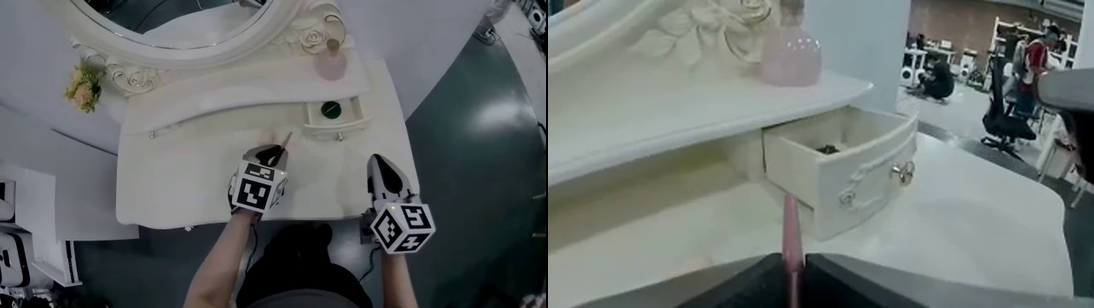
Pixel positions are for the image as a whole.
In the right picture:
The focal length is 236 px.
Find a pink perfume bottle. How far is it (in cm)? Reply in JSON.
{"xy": [790, 49], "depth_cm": 26.5}
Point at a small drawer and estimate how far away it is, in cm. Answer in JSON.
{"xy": [840, 166], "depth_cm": 17.1}
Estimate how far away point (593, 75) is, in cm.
19.7
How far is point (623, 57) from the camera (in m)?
0.21
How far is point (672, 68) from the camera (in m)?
0.25
